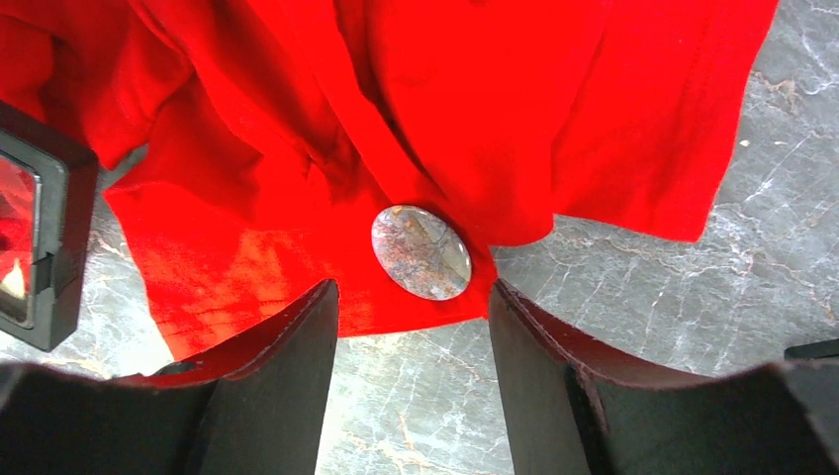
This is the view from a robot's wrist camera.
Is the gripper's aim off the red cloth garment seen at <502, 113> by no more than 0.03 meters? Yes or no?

no

